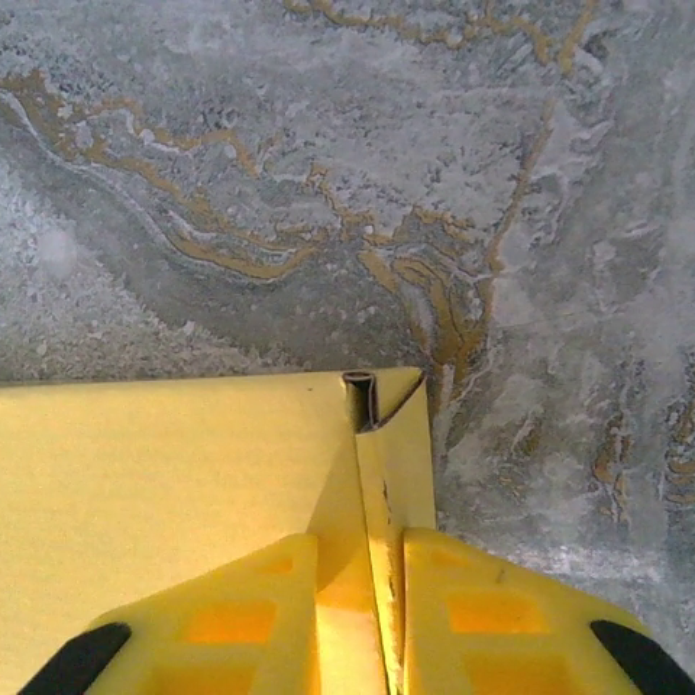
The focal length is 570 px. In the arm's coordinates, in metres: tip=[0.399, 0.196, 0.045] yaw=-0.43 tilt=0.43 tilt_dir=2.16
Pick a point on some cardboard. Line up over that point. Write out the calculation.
Cardboard: at (51, 506)
Going straight down, the gripper lands at: (360, 562)
Error right in the image ≈ -0.068 m
Error up in the image ≈ -0.001 m
Image right, in the arm's axes = (cos(yaw), sin(yaw)) = (cos(-0.43), sin(-0.43)) = (0.909, -0.417)
Image up, in the arm's axes = (-sin(yaw), cos(yaw)) = (0.417, 0.909)
Move = error right · image right + error up · image up = -0.068 · (0.909, -0.417) + (-0.001) · (0.417, 0.909) = (-0.062, 0.027) m
Target = tip + move = (0.399, 0.196) + (-0.062, 0.027) = (0.337, 0.223) m
Distance to move = √((-0.062)² + 0.027²) = 0.068 m
Lined up already (within 0.02 m)? 0.068 ≥ 0.02, so no
